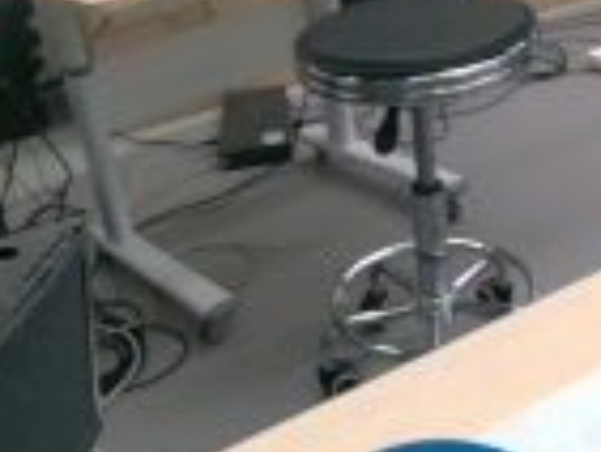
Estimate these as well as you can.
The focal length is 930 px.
Input: Quick one: depth of the spot at pixel (407, 27)?
Output: 121cm
Input: What's the distance to the spot at pixel (210, 437) from the camera position?
Output: 141cm
Input: Can you estimate how far the spot at pixel (309, 138) is from the spot at pixel (470, 381)?
Output: 183cm
Input: the spot at pixel (351, 23) or the spot at pixel (470, 381) nearer to camera
Output: The spot at pixel (470, 381)
Input: What is the distance between the spot at pixel (210, 437) and the spot at pixel (351, 23), measured point to point?
Output: 65cm
